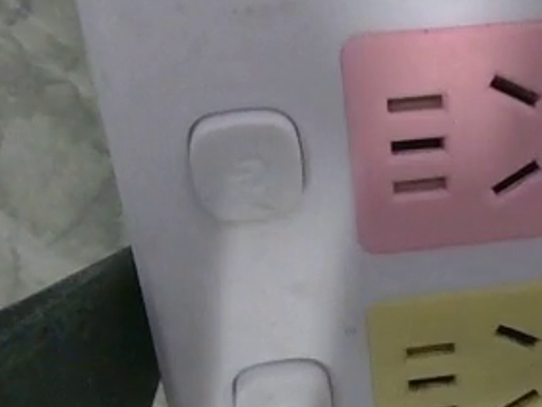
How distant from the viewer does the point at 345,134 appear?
11.5cm

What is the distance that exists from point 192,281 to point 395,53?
0.044 m

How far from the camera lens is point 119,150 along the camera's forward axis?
118mm

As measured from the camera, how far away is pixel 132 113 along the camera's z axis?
0.116 meters

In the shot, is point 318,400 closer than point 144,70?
No

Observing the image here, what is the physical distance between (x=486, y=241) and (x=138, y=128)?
0.169 ft

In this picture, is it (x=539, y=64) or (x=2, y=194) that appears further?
(x=2, y=194)

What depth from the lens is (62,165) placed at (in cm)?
15.3

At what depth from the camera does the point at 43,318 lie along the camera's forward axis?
11.2 centimetres

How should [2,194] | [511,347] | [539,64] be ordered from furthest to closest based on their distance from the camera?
[2,194] → [511,347] → [539,64]

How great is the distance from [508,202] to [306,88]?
34 mm

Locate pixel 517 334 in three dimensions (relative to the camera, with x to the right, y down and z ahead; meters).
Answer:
(0.039, 0.021, 0.129)

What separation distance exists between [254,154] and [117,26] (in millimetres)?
24

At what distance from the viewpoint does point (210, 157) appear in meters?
0.117

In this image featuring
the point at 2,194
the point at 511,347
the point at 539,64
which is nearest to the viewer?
the point at 539,64

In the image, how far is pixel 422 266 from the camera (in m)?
0.124

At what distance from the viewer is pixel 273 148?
0.116 m

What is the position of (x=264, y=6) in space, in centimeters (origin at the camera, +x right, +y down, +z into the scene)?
(-0.1, -2.5, 10.8)

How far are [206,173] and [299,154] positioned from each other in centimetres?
1.3

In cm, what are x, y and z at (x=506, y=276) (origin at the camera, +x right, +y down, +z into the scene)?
(3.6, 1.1, 12.4)

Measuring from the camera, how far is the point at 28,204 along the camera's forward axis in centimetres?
15.7

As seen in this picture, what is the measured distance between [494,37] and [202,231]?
0.160ft
